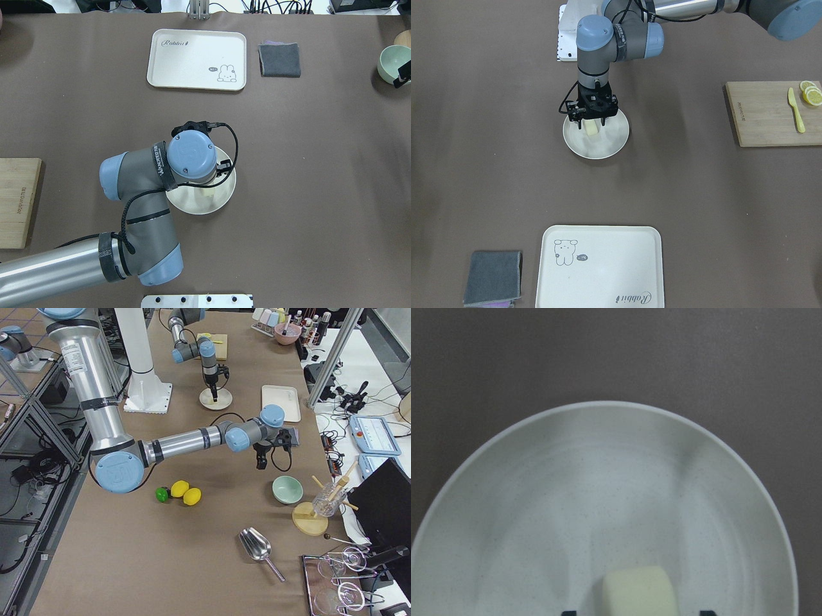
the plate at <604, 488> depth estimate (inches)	7
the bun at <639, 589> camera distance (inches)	6
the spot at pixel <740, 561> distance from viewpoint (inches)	7
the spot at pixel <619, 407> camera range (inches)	6
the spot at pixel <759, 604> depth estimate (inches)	7
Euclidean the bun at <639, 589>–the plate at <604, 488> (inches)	2
